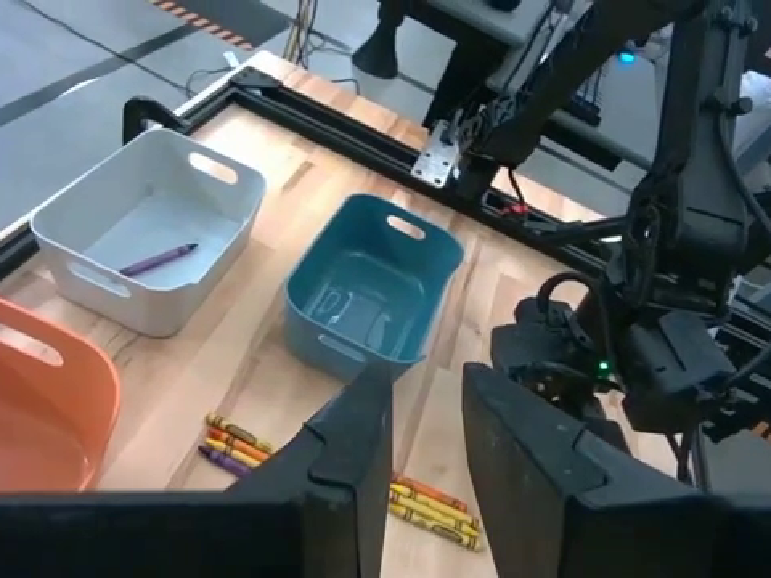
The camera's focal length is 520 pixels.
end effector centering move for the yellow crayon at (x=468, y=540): Right 2 in / down 12 in.
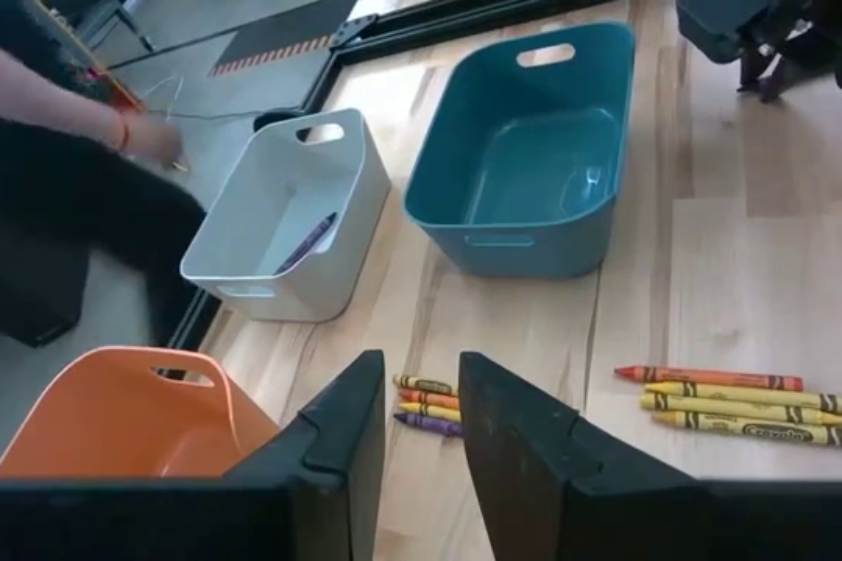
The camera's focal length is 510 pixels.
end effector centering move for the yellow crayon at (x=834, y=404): Right 9 in / down 3 in.
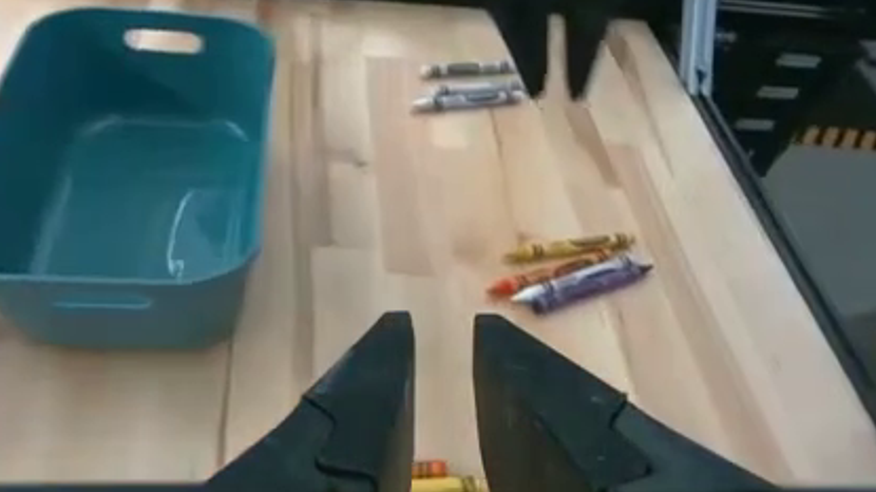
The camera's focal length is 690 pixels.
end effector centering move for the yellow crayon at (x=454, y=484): Right 1 in / down 7 in.
